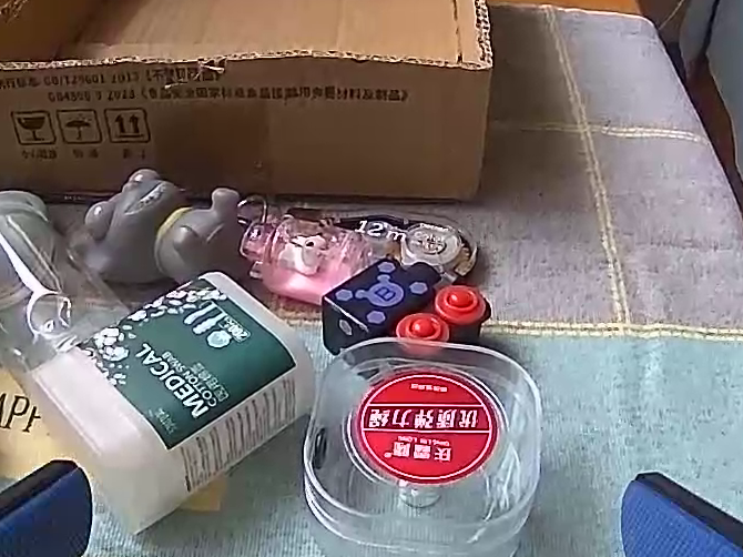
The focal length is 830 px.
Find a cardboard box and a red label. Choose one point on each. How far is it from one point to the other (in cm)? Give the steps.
Cardboard box: pixel (278, 90), depth ≈ 35.5 cm
Red label: pixel (427, 425), depth ≈ 25.8 cm
Difference in the image plane ≈ 14.2 cm
Depth difference = 35.5 - 25.8 = 9.7 cm
Total distance = √(difference in the image plane² + depth difference²) = √(14.2² + 9.7²) = 17.2 cm
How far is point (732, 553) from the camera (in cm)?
9.4
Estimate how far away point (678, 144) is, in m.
0.45
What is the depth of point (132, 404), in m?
0.26
